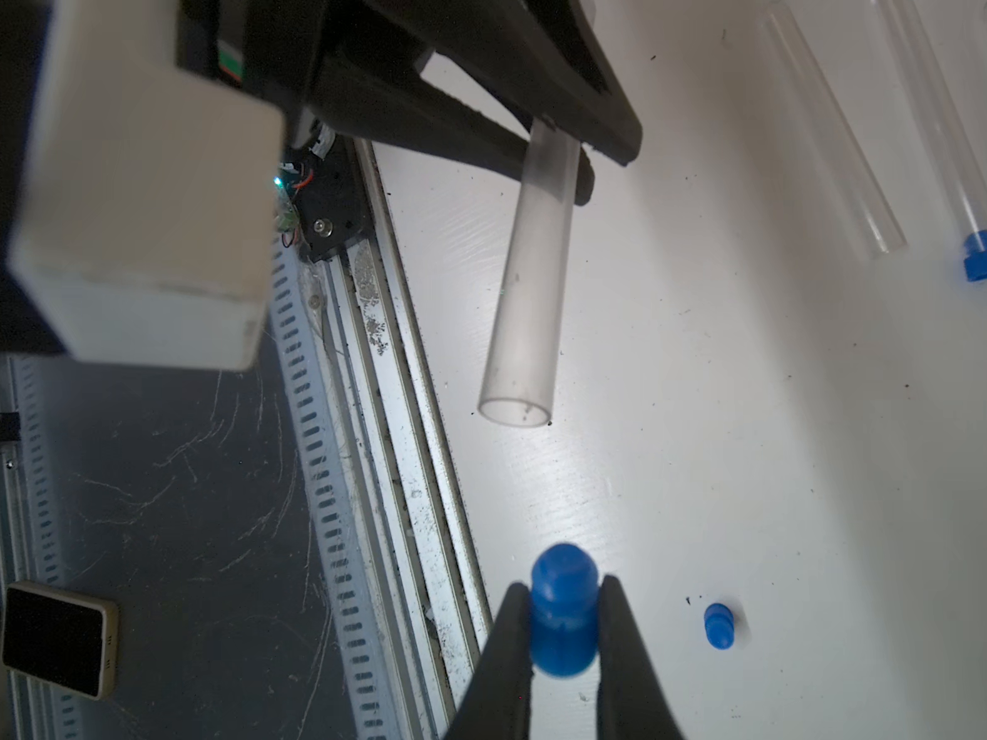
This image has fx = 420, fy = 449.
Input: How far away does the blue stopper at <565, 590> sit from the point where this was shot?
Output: approximately 84 millimetres
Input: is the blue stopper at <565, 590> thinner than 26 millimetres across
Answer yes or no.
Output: yes
